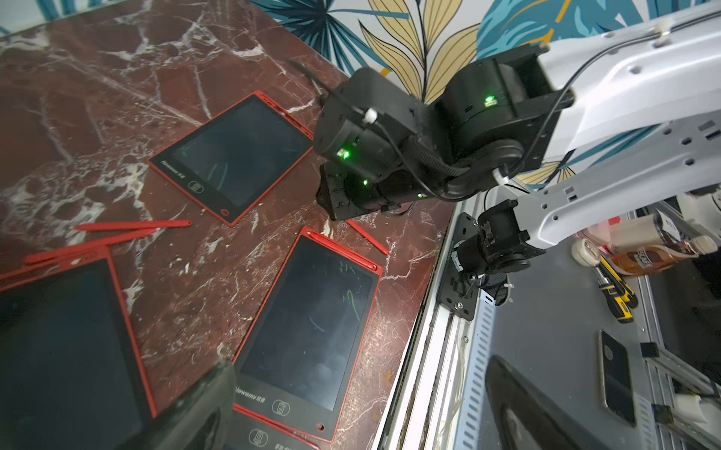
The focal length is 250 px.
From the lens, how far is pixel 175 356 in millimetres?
280

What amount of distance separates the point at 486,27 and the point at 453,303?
1.588ft

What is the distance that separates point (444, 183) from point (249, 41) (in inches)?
21.10

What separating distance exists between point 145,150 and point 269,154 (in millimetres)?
166

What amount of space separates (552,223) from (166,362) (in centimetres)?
47.6

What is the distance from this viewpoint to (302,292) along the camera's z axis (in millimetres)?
353

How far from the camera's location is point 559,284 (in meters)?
0.55

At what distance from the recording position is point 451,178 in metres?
0.20

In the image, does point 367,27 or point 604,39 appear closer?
point 604,39

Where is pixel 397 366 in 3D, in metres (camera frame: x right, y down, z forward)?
(0.055, 0.193, 0.364)

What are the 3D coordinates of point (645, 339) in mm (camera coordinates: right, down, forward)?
(652, 248, 575)

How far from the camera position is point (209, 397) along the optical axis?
0.08 m

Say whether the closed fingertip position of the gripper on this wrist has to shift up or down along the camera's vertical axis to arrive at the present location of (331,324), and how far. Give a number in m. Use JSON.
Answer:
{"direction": "down", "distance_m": 0.080}

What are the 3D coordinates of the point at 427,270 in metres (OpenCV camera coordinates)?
(0.120, 0.078, 0.450)

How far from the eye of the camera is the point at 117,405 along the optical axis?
0.25m

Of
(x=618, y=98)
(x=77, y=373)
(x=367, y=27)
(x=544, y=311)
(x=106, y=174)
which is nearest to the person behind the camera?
(x=618, y=98)

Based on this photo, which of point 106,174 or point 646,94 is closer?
point 646,94

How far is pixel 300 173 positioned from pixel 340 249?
0.14 metres

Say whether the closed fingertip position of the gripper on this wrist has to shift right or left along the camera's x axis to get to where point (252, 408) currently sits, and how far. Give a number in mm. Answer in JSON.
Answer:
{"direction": "left", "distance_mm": 120}

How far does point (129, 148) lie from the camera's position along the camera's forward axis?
1.146ft

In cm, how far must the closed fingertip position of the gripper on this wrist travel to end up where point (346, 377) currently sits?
27.3

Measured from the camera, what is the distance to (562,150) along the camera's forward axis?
18.2cm

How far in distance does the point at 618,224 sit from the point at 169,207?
0.99 meters

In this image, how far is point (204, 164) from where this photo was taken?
0.38 metres

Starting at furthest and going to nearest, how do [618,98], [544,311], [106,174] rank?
[544,311] > [106,174] > [618,98]

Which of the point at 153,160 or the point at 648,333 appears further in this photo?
the point at 648,333

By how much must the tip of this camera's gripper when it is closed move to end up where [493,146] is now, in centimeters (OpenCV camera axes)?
(9.1, -10.0, 7.7)
